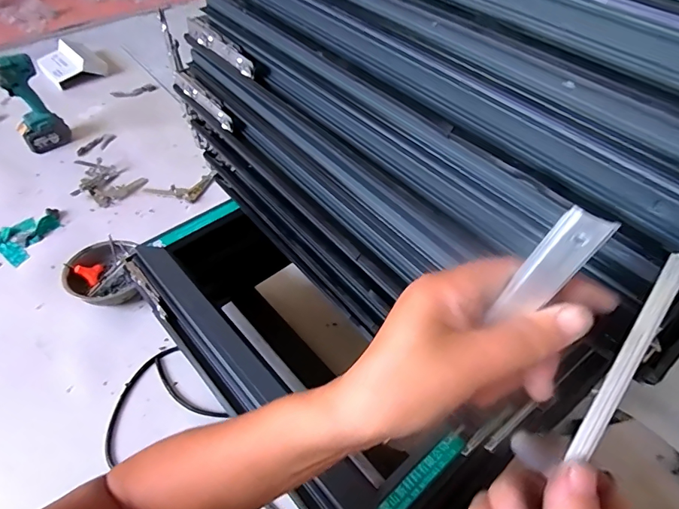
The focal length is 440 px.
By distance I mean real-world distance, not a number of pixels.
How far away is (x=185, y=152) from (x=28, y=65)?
1.479 feet

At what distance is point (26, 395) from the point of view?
2.662ft

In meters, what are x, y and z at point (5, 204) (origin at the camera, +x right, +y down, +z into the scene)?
(-0.951, -0.140, 1.192)

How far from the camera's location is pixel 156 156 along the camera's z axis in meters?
1.295

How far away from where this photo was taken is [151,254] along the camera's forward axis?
2.166 ft

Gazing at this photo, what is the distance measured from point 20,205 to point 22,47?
0.992 meters

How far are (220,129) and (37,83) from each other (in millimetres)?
1010

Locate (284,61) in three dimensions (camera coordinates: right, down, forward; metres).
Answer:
(-0.057, -0.196, 0.456)

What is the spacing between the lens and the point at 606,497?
0.205 meters

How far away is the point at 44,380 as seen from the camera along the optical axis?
32.95 inches

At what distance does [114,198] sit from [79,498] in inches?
40.29

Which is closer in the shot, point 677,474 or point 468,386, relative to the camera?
point 468,386

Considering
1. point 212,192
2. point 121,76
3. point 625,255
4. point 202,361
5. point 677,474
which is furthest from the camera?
point 121,76

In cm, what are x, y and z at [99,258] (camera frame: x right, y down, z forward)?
(-55.4, 1.0, 97.8)

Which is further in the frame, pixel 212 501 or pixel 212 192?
pixel 212 192

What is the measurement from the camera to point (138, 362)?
0.851 meters

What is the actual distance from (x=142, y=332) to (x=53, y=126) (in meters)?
0.792

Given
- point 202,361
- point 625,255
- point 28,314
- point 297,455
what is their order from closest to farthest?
point 297,455 < point 625,255 < point 202,361 < point 28,314

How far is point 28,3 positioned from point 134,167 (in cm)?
131.7

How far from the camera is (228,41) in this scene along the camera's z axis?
0.490m

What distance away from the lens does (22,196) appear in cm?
118.8

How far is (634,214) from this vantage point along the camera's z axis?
0.892ft

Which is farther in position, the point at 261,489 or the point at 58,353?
the point at 58,353
